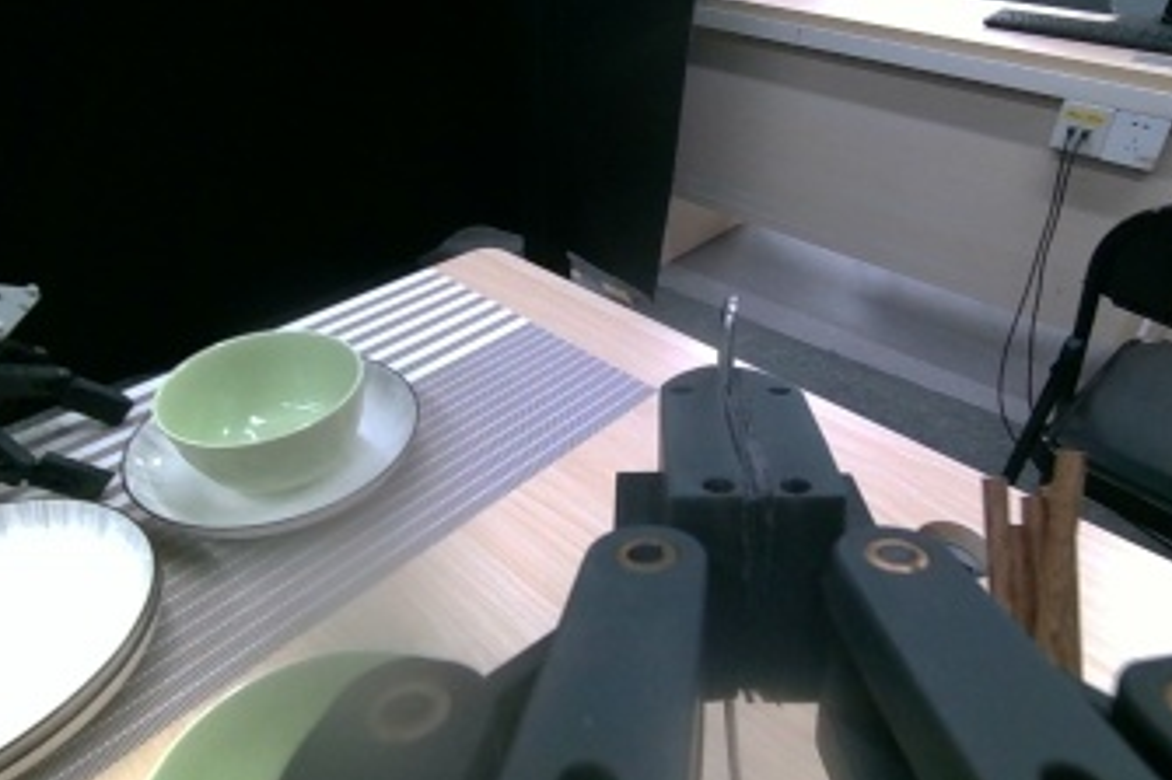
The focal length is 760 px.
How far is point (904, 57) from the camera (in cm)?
144.7
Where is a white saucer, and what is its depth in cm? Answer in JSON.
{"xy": [229, 515], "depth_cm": 46.7}
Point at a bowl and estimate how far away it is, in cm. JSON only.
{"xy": [257, 403], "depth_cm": 52.3}
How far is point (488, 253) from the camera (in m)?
0.79
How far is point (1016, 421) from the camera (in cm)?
166.2
